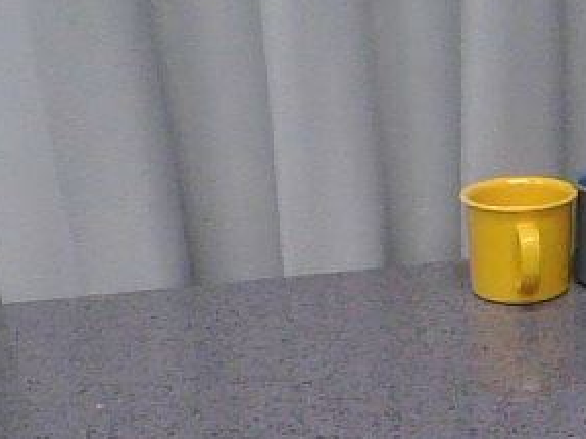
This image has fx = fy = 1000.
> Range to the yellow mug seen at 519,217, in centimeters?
62.7
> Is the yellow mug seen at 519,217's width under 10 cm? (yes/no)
yes
